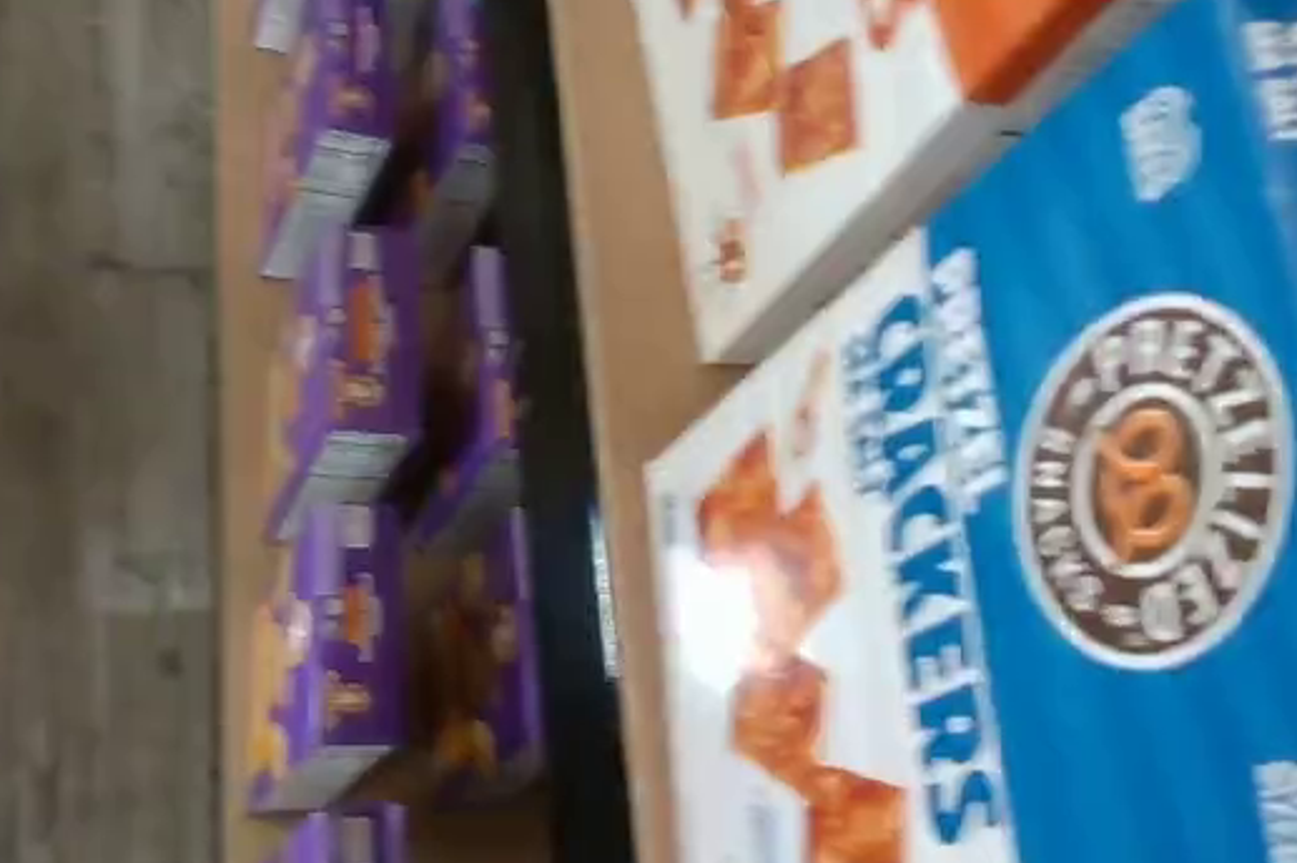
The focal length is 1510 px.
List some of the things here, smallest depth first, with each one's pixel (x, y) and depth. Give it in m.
- purple snack box: [339, 708], 0.802 m
- purple snack box: [354, 417], 0.868 m
- purple snack box: [480, 663], 0.932 m
- purple snack box: [480, 482], 0.952 m

